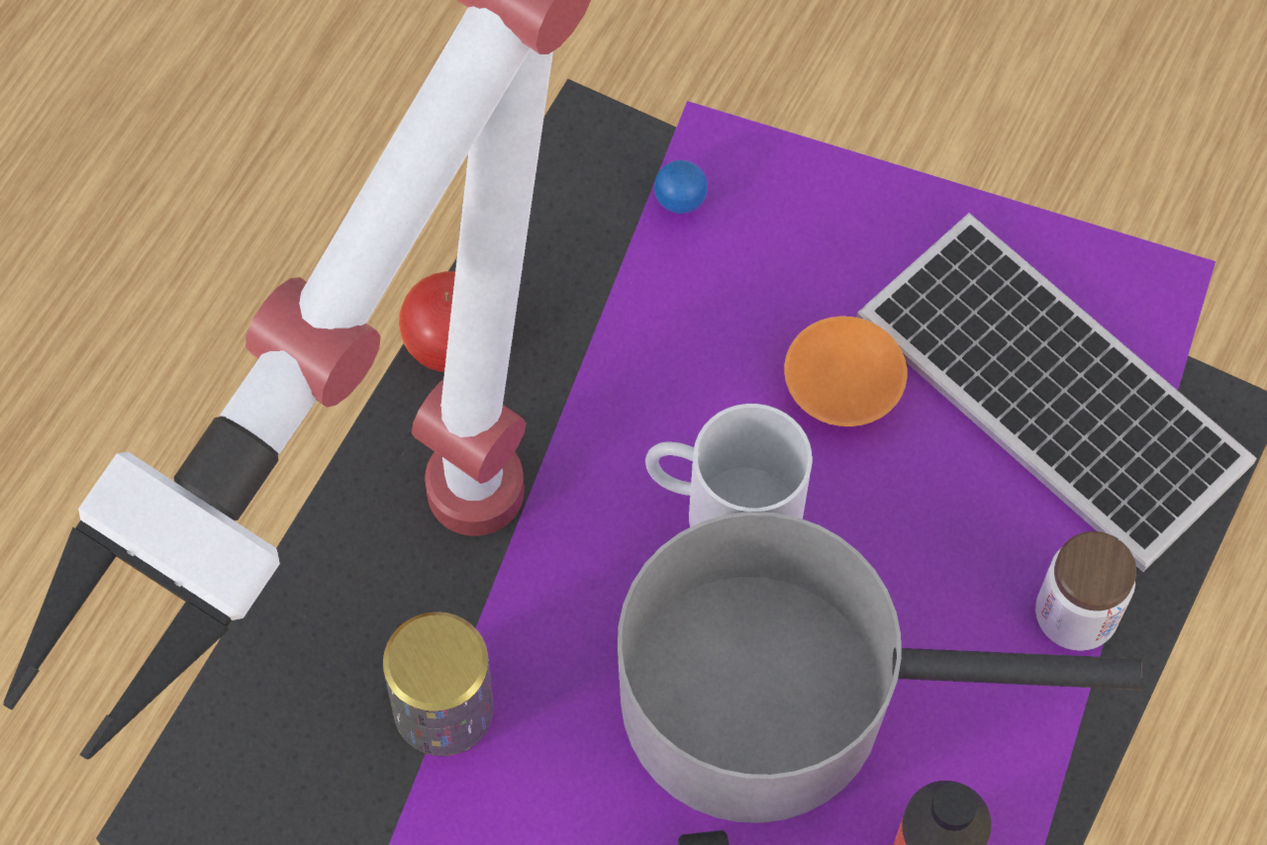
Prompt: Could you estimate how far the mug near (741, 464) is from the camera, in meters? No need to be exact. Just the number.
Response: 2.1

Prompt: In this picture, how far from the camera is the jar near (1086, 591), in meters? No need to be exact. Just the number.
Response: 1.9

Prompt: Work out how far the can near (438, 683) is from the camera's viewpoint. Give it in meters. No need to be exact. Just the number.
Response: 1.9

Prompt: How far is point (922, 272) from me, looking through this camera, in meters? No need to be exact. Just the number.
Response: 2.1

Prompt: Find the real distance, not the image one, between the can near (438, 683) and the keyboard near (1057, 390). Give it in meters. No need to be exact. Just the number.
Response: 0.5

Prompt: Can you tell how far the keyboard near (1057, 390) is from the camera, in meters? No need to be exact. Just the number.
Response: 2.1

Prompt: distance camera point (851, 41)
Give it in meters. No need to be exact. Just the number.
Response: 3.3

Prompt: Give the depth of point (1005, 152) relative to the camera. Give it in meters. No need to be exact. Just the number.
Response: 3.2

